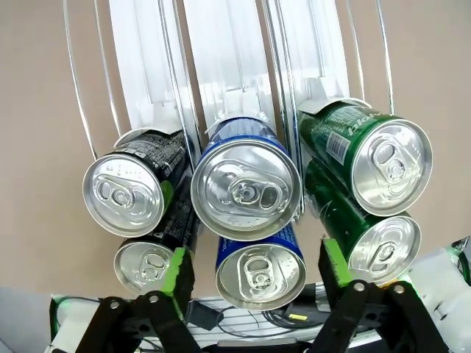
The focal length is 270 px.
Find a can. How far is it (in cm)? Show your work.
Pixel: (260, 273)
Endpoints: (215, 279), (304, 262)
Span in the image = √((304 - 215)² + (279 - 262)²) = 91 px
Actual span ≈ 4.9 cm
Depth = focal length · actual span / span in the image = 270 · 4.9 / 91 = 14.5 cm
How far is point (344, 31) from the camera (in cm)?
21.6
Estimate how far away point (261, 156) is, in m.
0.118
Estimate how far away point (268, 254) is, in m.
0.134
